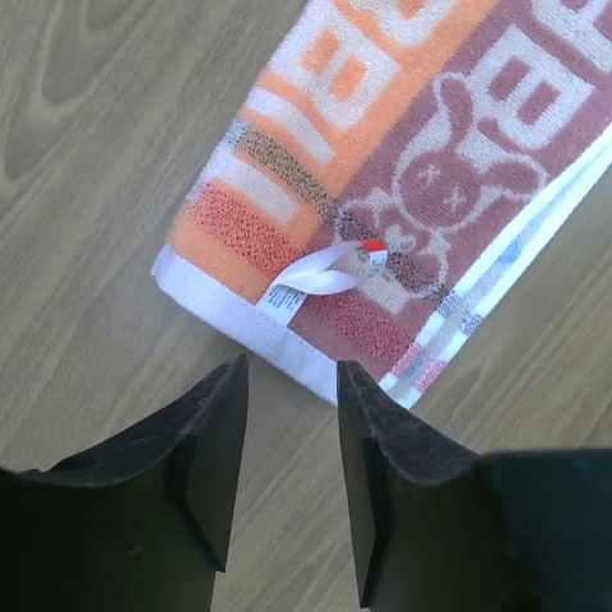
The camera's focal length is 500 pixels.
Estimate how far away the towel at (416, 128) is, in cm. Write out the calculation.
Physical span ≈ 13.1 cm
Edge pixels: (295, 28), (548, 238)
Span in pixels = √((548 - 295)² + (238 - 28)²) = 329 px
Depth = focal length · physical span / span in pixels = 500 · 13.1 / 329 = 19.9 cm
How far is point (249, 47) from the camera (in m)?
0.196
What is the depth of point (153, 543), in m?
0.067
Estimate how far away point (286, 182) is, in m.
0.185
